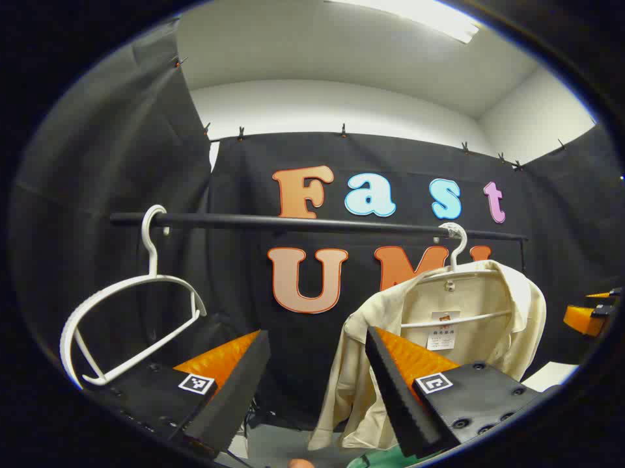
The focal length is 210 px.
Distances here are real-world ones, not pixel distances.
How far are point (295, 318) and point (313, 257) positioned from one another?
0.913 ft

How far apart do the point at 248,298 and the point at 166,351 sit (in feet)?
1.388

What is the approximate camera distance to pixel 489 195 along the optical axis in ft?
2.607

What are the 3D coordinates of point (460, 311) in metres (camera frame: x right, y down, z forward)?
(0.244, 0.144, 0.257)

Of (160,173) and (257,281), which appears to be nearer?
(160,173)

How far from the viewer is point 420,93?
155.6cm

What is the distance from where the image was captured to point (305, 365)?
71.8cm

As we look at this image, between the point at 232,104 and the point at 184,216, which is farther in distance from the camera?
the point at 232,104

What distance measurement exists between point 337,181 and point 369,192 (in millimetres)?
155

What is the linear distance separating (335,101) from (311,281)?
5.084ft

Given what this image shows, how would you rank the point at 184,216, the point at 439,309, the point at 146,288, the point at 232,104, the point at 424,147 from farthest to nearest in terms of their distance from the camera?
the point at 232,104 → the point at 424,147 → the point at 146,288 → the point at 439,309 → the point at 184,216

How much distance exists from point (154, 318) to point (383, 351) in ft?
1.979

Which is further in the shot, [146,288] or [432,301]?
[146,288]

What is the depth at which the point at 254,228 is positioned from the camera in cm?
21.3

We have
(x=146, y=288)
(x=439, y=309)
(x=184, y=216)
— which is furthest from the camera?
(x=146, y=288)

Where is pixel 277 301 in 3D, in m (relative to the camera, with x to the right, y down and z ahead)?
(-0.138, 0.295, 0.757)

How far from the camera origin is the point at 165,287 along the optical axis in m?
0.501

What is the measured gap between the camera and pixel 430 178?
2.907 feet

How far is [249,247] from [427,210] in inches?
31.24

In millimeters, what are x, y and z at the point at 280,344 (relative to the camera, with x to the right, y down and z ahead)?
(-132, 514, 733)

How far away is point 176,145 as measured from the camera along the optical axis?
592mm

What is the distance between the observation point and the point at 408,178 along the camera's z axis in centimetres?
90.0

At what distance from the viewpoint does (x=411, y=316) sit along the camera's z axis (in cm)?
29.5
